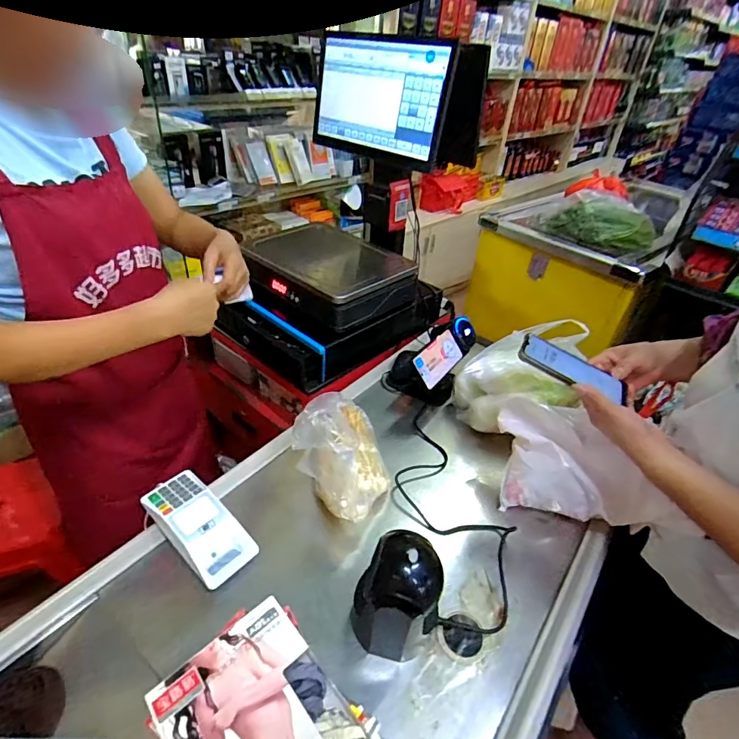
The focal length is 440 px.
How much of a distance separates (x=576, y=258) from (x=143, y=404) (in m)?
1.487

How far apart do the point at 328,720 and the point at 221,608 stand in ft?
0.949

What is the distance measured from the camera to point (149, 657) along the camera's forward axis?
0.531 metres

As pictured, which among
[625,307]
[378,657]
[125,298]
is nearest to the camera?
[378,657]

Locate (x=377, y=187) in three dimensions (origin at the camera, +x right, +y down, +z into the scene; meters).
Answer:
(0.019, -0.432, 1.044)

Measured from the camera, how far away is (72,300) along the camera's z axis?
0.614 metres

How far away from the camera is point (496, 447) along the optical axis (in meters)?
0.817

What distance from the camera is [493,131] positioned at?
2.535 metres

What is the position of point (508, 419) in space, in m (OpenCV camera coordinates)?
(0.233, 0.084, 0.733)

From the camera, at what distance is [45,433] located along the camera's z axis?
27.70 inches

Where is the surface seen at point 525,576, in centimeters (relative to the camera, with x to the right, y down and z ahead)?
(23.3, 30.9, 65.4)

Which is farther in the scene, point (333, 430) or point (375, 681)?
point (333, 430)

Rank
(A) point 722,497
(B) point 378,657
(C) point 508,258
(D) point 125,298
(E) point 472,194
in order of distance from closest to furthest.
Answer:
1. (A) point 722,497
2. (B) point 378,657
3. (D) point 125,298
4. (C) point 508,258
5. (E) point 472,194

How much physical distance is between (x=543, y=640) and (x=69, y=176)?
89.6cm

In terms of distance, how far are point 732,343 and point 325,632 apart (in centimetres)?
65.6

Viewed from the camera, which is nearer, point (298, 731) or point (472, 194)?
point (298, 731)

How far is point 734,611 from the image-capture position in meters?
0.541

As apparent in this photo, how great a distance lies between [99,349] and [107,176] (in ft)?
1.026

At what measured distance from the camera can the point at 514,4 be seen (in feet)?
6.730

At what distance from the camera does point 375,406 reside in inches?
39.08

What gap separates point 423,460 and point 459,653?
0.306 m

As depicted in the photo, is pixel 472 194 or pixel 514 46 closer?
pixel 514 46

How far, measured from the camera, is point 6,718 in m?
0.490
